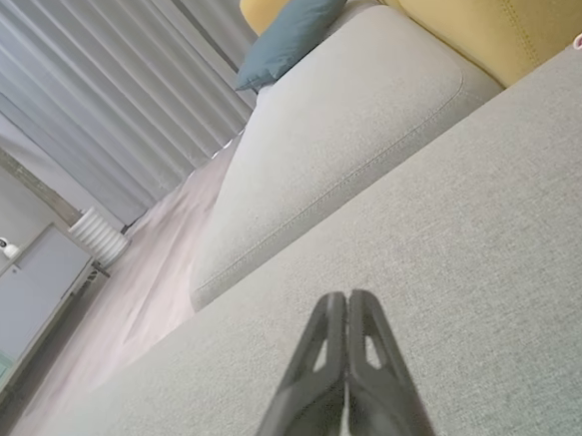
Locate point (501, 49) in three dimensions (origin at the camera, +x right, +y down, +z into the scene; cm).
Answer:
(24.9, -20.0, 58.0)

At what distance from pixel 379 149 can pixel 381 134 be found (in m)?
0.024

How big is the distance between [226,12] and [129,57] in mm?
791

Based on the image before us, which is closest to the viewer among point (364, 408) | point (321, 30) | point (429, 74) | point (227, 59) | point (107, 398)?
point (364, 408)

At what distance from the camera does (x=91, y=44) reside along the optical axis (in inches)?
150.46

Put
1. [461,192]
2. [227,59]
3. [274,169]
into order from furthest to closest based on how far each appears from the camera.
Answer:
[227,59]
[274,169]
[461,192]

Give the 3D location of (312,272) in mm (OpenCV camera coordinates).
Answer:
(18, 45, 400)

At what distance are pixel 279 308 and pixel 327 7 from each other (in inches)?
59.99

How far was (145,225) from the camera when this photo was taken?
386.3cm

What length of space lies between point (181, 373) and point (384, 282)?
225 mm

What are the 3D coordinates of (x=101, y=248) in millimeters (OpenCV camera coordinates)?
(-1315, 225, 3570)

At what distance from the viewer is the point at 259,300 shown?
438mm

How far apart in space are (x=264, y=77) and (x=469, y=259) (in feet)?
5.437

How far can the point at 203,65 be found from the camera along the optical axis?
3833 mm

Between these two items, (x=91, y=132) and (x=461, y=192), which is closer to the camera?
(x=461, y=192)

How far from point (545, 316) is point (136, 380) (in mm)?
435

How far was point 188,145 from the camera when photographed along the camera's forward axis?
4.110 metres

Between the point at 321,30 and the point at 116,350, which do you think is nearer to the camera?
the point at 321,30

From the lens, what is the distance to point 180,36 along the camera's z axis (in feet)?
12.285

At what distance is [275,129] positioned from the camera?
1.028 meters

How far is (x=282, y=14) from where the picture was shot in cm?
191.9

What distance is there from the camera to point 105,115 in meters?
4.054

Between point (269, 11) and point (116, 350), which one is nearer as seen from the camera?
point (116, 350)
